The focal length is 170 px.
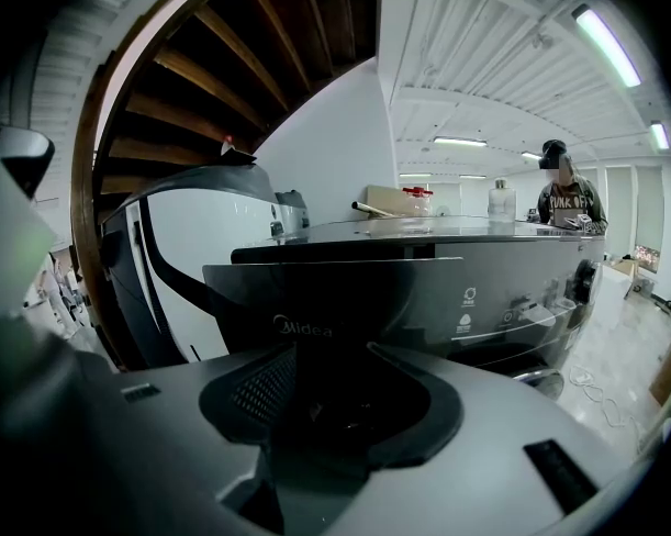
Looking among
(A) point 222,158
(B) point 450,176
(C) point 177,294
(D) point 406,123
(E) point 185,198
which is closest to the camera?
(E) point 185,198

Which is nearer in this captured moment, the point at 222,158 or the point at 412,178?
the point at 222,158

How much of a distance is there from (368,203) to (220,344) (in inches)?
53.41

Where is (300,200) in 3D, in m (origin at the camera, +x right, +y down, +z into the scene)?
(-0.256, -0.494, 1.138)

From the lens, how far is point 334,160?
1334 millimetres

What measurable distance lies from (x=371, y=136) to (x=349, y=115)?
0.929 ft

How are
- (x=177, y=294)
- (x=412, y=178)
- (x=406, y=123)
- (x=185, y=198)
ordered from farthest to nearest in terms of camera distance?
(x=412, y=178)
(x=406, y=123)
(x=177, y=294)
(x=185, y=198)

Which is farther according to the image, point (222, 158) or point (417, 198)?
point (417, 198)

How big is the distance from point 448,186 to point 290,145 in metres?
6.332

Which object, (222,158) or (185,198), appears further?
(222,158)

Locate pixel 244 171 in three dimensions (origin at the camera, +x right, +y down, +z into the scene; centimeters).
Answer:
(-25.5, -26.9, 38.5)

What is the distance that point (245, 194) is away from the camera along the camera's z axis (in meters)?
0.374

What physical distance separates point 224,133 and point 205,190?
1236mm

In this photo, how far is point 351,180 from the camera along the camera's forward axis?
1.393 metres

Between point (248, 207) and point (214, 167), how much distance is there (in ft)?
0.471

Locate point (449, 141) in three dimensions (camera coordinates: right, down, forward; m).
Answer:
(2.241, -2.438, 2.347)

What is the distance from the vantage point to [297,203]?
1.088 m

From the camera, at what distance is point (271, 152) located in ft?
4.285

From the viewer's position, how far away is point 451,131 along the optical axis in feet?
7.535

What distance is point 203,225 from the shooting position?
309 mm

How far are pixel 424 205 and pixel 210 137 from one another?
1529mm

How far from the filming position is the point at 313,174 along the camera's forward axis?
54.42 inches

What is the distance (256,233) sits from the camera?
41.6 centimetres
